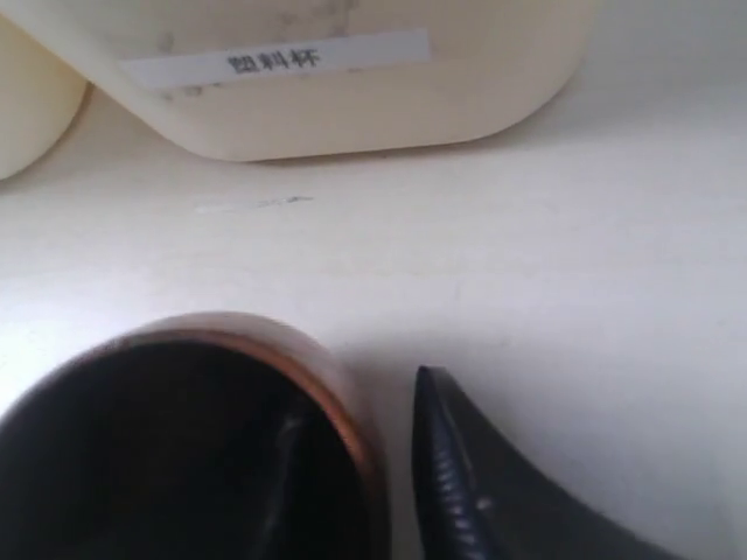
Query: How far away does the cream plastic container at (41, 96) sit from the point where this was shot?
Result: 0.198 metres.
